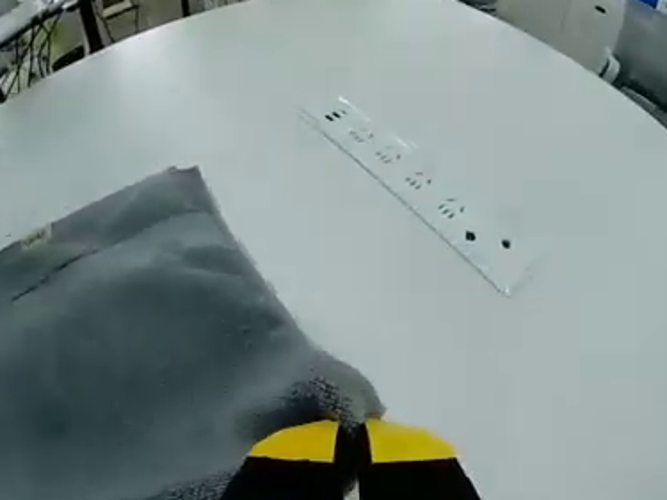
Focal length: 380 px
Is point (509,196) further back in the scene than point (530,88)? No
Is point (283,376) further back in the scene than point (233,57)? No
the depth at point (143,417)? Around 0.202 m.
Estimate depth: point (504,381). 0.231 m.
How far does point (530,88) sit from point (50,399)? Roughly 0.686 m in a straight line.
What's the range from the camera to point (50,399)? Around 0.195 m.
